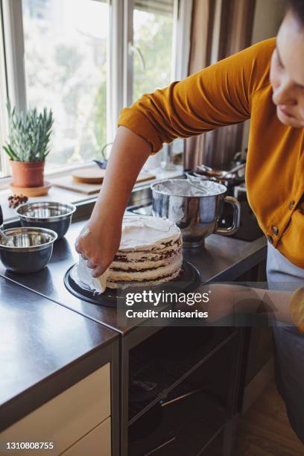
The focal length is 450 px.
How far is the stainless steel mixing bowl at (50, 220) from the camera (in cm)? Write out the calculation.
Opposite edges: (17, 207), (69, 226)
Physical size ≈ 16.8 cm
Size in the image = √((69 − 17)² + (226 − 207)²) = 55 px
Depth = focal length × physical size / size in the image = 450 × 16.8 / 55 = 137.5 cm
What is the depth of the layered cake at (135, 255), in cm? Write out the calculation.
Opposite edges: (79, 255), (183, 255)
Physical size ≈ 23.4 cm
Size in the image = 183 − 79 = 104 px
Depth = focal length × physical size / size in the image = 450 × 23.4 / 104 = 101.2 cm
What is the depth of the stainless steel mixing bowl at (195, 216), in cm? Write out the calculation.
Opposite edges: (152, 212), (240, 212)
Physical size ≈ 25.6 cm
Size in the image = 240 − 152 = 88 px
Depth = focal length × physical size / size in the image = 450 × 25.6 / 88 = 130.9 cm
